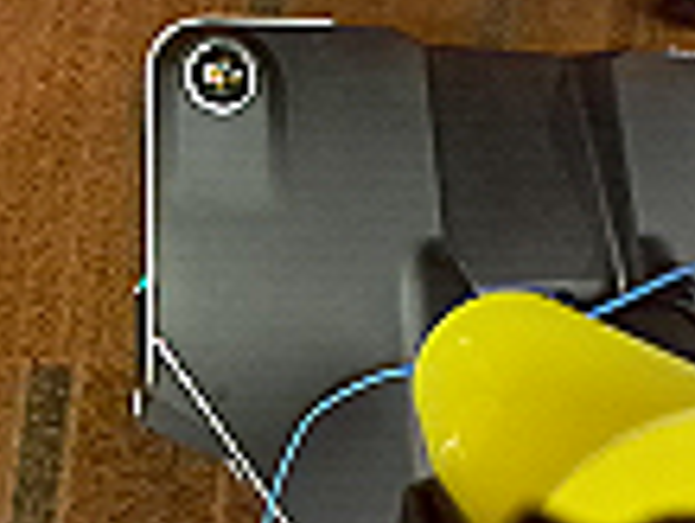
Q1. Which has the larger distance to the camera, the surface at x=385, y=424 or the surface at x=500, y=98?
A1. surface at x=500, y=98

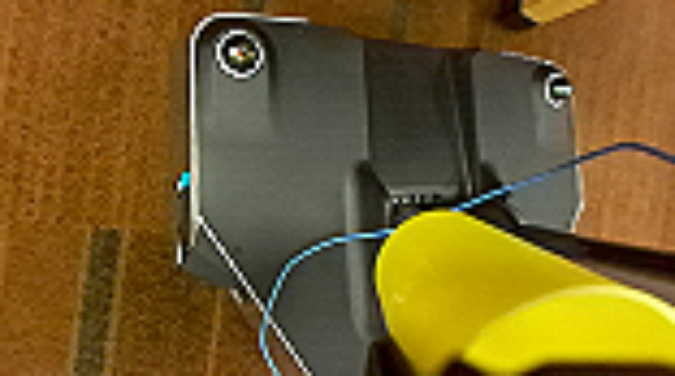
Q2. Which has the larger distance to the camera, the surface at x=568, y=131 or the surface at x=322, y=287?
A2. surface at x=568, y=131

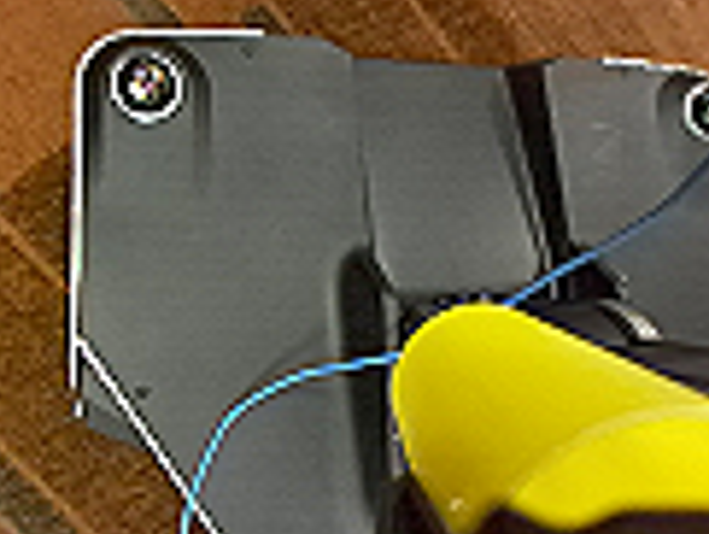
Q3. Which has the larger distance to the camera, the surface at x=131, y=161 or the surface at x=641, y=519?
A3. surface at x=131, y=161

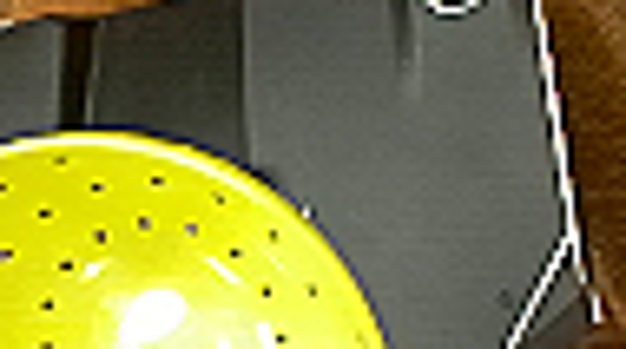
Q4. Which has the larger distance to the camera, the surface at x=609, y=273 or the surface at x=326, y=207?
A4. surface at x=609, y=273

